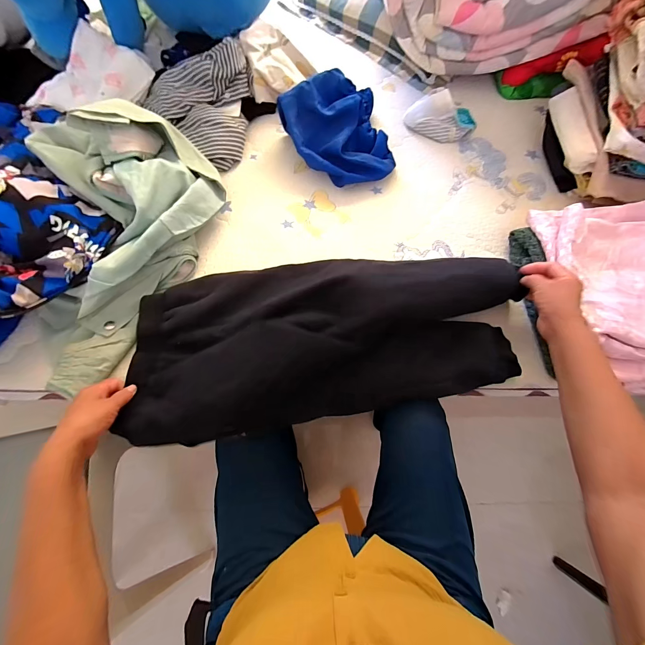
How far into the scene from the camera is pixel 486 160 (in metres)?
0.667

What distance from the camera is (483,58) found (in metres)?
0.686

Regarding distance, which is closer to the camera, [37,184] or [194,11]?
[37,184]

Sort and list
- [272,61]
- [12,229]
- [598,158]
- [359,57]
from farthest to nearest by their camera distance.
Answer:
1. [359,57]
2. [272,61]
3. [598,158]
4. [12,229]

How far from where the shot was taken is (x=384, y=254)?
1.852 ft

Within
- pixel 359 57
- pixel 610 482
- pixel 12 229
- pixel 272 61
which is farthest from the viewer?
pixel 359 57

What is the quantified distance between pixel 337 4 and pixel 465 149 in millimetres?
573

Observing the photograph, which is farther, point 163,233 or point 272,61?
point 272,61

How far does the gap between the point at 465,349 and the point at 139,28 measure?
0.953 meters

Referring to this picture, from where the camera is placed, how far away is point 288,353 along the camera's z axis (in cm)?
44.0

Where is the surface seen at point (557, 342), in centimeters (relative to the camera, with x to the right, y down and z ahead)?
(32.7, 2.8, 39.7)

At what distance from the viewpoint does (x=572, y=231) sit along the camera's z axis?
0.476 m

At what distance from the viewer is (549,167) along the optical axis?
65.8 centimetres

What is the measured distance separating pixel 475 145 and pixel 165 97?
0.713 m

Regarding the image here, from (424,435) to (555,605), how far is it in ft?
2.511

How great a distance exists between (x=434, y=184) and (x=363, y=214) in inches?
7.24

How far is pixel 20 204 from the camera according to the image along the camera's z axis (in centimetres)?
43.7

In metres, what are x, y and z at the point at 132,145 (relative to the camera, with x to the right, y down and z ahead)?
(-0.324, -0.301, 0.486)

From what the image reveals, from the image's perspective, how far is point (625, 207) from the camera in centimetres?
52.0

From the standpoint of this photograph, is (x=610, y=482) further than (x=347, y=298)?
No

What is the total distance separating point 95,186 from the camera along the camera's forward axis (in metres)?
0.478

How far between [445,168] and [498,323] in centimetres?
37.4

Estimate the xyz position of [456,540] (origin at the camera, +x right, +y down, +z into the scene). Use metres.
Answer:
(0.201, 0.327, 0.428)
